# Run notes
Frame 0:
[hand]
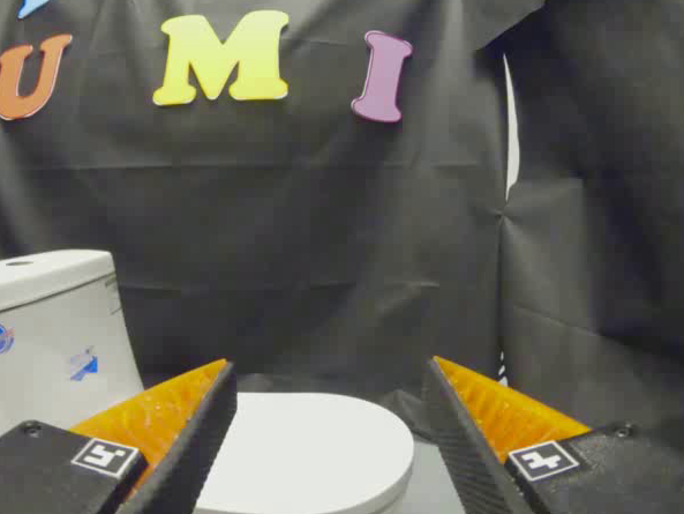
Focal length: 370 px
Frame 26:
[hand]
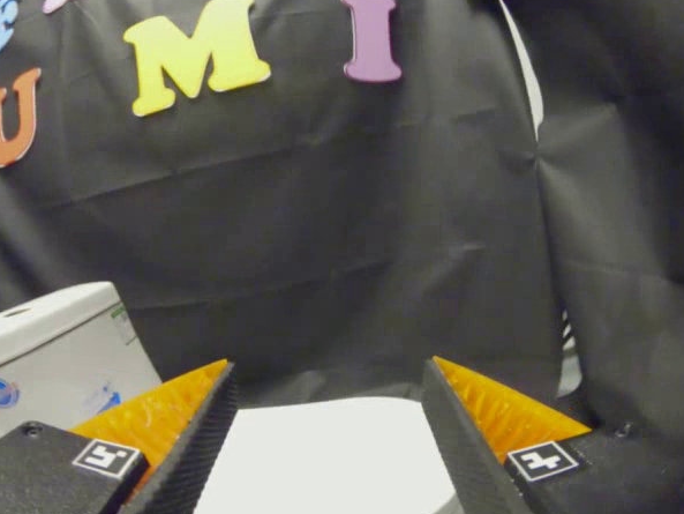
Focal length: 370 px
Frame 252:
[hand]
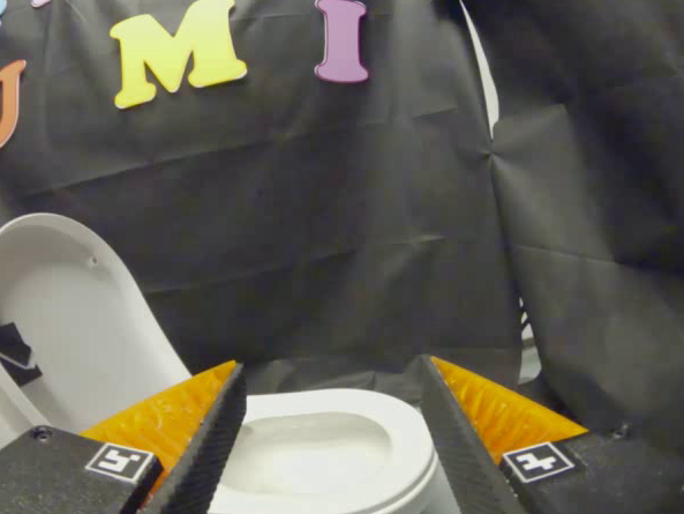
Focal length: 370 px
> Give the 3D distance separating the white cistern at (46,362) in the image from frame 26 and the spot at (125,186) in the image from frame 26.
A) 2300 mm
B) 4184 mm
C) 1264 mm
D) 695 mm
D
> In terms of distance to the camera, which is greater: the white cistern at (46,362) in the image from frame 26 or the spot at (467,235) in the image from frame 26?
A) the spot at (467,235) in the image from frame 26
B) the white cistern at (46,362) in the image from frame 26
A
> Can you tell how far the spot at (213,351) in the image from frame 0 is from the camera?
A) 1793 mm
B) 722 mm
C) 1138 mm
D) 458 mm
C
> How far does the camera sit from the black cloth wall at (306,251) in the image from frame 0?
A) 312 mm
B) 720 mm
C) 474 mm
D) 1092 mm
D
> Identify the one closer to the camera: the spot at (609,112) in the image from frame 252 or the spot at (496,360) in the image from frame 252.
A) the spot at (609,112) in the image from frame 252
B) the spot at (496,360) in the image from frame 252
A
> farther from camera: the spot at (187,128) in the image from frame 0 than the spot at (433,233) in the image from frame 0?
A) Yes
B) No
B
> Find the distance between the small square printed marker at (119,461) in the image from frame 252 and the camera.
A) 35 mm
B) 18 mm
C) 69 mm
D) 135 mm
C
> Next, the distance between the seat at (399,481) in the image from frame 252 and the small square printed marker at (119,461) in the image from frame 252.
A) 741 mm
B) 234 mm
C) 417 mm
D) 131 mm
C
